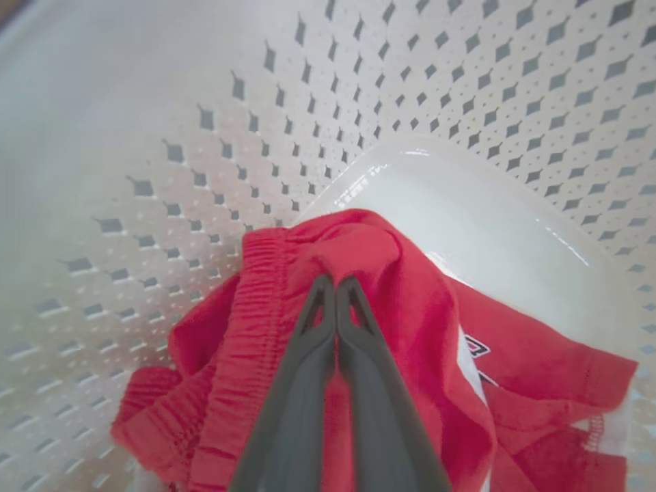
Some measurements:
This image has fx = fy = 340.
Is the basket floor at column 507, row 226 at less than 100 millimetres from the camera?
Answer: no
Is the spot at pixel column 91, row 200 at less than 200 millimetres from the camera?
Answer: yes
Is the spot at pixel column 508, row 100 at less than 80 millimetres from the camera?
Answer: no
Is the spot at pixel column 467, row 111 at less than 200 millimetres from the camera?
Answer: yes
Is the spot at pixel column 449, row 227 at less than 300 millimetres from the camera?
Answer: yes
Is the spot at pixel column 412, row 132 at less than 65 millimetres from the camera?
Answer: no
